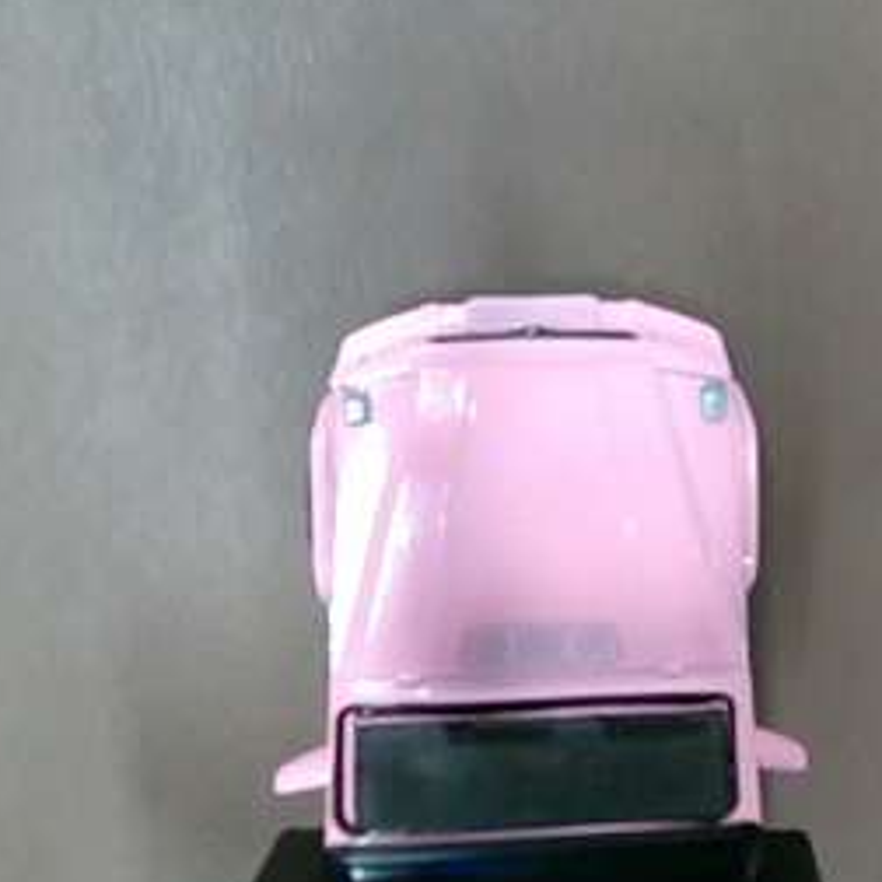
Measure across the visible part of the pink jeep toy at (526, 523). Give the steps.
Physical size ~ 5.7 cm
Edge pixels: (514, 300), (544, 835)
Size in the image = sqrt((544 - 514)**2 + (835 - 300)**2) = 536 px
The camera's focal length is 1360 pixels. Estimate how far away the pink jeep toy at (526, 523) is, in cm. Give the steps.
Depth = focal length * physical size / size in the image = 1360 * 5.7 / 536 = 14.5 cm
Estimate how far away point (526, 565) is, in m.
0.138
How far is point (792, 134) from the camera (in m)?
0.172
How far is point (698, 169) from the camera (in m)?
0.171
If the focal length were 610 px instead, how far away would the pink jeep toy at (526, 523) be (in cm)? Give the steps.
Depth = focal length * physical size / size in the image = 610 * 5.7 / 536 = 6.5 cm
